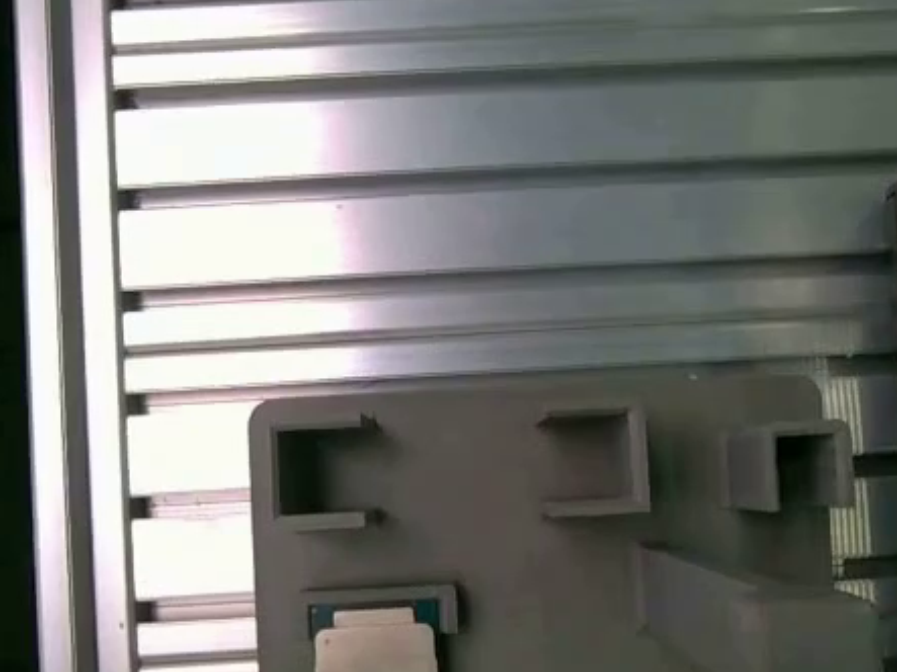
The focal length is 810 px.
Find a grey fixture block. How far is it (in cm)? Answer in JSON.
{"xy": [760, 482], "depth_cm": 27.0}
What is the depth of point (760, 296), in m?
0.313
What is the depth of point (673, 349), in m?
0.312
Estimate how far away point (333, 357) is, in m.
0.310
